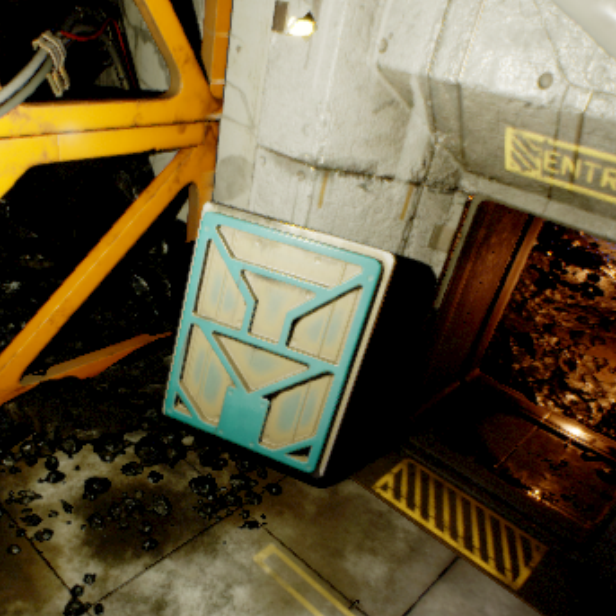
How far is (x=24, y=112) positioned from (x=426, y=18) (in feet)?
9.10

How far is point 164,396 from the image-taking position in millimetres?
5724

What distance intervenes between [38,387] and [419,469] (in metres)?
3.68

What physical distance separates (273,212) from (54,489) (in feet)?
9.65

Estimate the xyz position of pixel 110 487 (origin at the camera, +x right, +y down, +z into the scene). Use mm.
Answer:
(-1664, 1508, 4495)

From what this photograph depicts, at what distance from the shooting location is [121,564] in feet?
12.7

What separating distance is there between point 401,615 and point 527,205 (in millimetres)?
3059

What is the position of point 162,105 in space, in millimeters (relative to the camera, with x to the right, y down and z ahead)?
(-1269, -1688, 5102)

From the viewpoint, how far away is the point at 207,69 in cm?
543

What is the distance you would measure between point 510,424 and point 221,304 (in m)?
3.46

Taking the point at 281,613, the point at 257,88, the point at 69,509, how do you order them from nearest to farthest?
the point at 281,613
the point at 69,509
the point at 257,88

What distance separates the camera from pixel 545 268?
10421 mm

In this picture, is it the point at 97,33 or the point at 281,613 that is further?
the point at 97,33

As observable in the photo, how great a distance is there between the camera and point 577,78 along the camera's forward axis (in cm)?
358

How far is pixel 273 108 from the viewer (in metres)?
4.75

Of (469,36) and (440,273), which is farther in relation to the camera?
(440,273)

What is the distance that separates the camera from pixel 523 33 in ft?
12.1

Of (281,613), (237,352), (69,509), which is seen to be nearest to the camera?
(281,613)

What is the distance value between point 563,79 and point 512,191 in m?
0.94

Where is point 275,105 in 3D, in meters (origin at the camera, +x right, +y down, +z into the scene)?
(-0.29, -1.52, 4.73)

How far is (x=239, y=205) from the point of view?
584 centimetres

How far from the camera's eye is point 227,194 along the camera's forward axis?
19.4 ft

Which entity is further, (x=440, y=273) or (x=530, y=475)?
(x=530, y=475)
